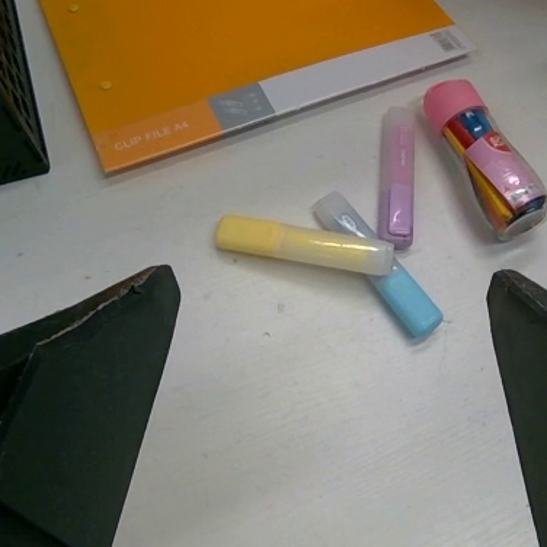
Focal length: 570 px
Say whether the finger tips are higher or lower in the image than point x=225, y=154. Lower
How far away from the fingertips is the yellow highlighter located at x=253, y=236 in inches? 9.1
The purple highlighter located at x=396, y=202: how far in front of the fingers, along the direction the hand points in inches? 7.2
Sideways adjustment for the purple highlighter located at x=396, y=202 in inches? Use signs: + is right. 1.4
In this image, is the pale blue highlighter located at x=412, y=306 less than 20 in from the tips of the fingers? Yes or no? Yes
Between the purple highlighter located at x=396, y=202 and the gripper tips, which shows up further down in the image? The gripper tips
